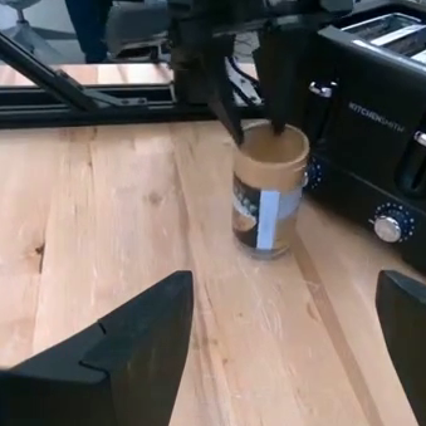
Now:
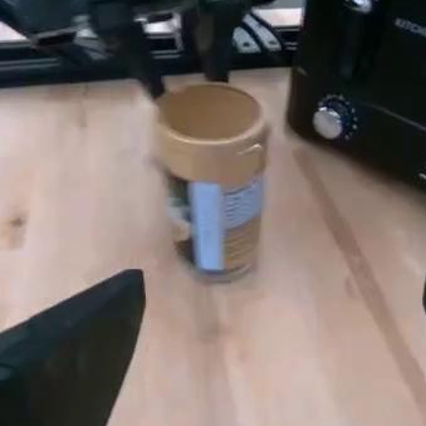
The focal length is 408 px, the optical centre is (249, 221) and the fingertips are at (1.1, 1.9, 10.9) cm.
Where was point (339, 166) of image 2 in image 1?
[307, 209]
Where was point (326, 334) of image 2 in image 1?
[291, 347]
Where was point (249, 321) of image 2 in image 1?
[230, 335]
